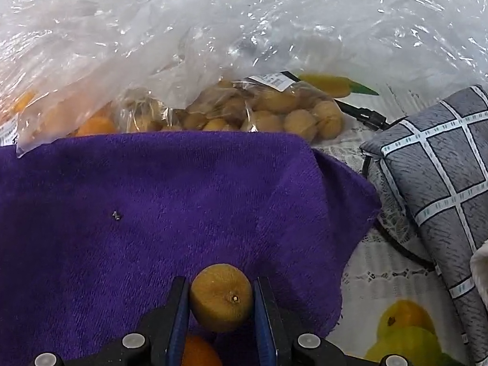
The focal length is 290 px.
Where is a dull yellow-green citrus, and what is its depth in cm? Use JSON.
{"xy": [221, 297], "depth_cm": 10.7}
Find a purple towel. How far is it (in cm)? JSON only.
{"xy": [121, 221], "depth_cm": 16.9}
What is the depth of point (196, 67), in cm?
15.3
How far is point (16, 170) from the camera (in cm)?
18.1
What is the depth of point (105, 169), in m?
0.173
